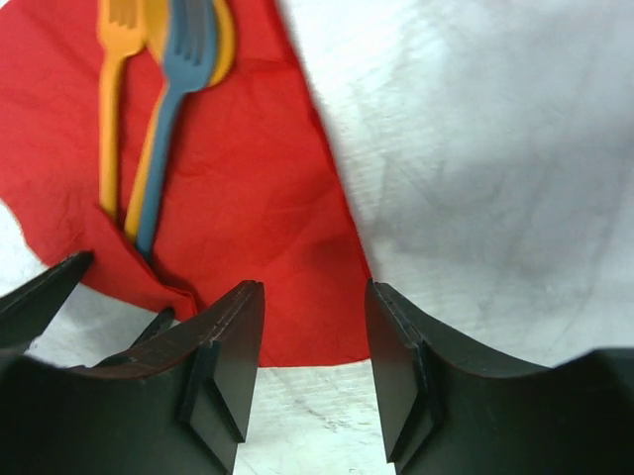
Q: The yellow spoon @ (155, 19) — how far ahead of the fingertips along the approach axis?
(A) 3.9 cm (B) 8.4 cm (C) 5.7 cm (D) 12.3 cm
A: B
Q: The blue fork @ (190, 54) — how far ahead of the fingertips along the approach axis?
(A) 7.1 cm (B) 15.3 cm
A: A
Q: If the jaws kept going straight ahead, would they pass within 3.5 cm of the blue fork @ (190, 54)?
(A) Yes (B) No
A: B
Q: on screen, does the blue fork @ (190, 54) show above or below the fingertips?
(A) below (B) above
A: B
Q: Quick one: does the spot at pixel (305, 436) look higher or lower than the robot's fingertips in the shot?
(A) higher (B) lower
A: B
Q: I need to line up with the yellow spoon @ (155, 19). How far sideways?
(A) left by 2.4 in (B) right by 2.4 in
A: A
